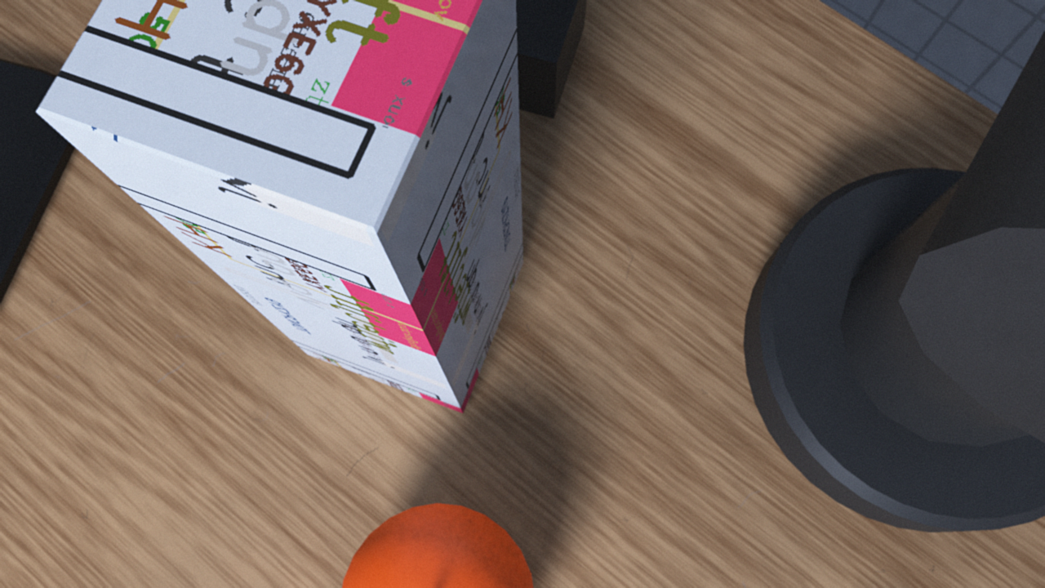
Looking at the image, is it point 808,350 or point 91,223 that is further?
point 91,223

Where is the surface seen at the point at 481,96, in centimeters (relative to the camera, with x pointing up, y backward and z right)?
(4.5, -19.8, -0.9)

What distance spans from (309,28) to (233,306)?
22.7 cm

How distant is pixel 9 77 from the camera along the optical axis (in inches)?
15.51

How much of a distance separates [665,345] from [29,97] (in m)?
0.30

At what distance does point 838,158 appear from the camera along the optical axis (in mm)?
389

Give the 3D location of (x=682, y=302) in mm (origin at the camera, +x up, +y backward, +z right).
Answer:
(-4, -371, 68)

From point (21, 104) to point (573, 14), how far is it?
0.816 ft

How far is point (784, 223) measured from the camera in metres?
0.38

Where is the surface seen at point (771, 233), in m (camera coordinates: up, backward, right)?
(0.026, -0.380, 0.108)

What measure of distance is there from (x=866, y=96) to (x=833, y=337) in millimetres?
132

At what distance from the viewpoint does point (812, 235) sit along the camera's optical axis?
0.34m

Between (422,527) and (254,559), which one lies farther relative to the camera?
(254,559)

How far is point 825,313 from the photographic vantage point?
0.33 metres

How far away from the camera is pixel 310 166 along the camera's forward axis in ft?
0.53

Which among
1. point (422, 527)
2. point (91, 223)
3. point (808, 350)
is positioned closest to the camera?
point (422, 527)

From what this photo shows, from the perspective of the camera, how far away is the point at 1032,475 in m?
0.32

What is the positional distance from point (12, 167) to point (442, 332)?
247 mm

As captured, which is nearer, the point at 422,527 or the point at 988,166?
the point at 988,166

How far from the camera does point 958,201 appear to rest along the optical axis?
182 mm

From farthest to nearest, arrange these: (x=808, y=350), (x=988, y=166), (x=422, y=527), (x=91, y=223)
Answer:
1. (x=91, y=223)
2. (x=808, y=350)
3. (x=422, y=527)
4. (x=988, y=166)

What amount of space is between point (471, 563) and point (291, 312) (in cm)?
10.0

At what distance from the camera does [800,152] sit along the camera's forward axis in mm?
390
